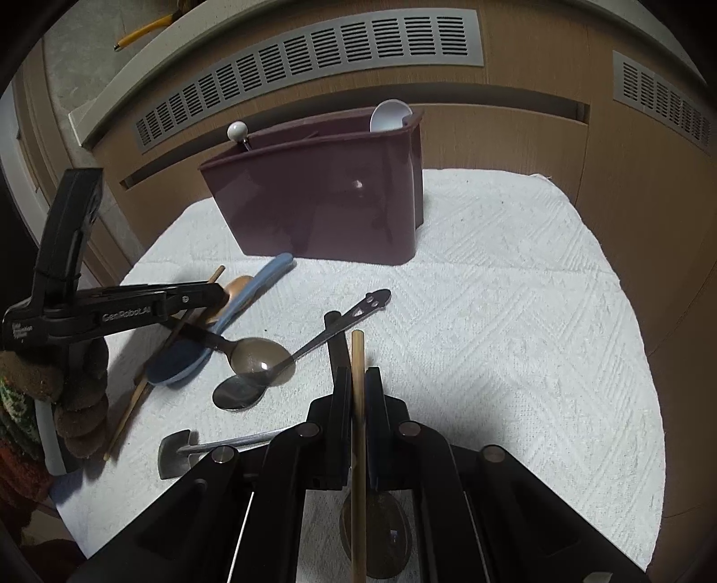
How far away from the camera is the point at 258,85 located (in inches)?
10.51

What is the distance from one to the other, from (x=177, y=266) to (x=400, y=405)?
316mm

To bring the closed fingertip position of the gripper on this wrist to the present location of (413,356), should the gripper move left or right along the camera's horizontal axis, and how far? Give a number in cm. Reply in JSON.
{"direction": "right", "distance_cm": 3.2}

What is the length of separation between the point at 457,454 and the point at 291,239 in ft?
0.668

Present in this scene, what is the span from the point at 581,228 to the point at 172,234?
1.790 ft

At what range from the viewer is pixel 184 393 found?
0.541 feet

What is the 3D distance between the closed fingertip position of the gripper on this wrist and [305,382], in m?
0.045

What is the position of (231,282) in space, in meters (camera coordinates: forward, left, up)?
(0.222, 0.109, 0.019)

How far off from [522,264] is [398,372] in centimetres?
13.2

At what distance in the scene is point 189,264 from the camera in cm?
28.1

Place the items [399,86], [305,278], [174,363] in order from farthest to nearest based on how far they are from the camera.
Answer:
[399,86] → [305,278] → [174,363]

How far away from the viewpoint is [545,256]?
0.188 metres

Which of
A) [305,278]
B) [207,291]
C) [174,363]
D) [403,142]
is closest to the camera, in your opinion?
[403,142]

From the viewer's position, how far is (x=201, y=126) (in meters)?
0.319

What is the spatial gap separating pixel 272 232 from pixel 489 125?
0.288 m

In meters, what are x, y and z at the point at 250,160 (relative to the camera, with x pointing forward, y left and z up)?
(0.174, 0.079, 0.107)

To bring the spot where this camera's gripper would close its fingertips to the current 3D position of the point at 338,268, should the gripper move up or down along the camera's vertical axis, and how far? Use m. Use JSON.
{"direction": "up", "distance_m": 0.065}

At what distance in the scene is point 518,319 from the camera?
0.517 ft

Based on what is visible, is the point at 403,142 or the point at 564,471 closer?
the point at 564,471

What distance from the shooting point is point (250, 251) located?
0.845ft

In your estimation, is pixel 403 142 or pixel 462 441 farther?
pixel 403 142

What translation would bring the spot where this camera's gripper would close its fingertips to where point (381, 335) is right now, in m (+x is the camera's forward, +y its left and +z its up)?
(0.043, -0.014, 0.017)

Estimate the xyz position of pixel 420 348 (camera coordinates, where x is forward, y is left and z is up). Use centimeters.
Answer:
(16.0, -3.8, -2.6)

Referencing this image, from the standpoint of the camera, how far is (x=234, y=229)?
24.2cm

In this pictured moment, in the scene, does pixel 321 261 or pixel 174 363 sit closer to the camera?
pixel 174 363

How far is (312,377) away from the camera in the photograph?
16.0 cm

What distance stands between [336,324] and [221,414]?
98 millimetres
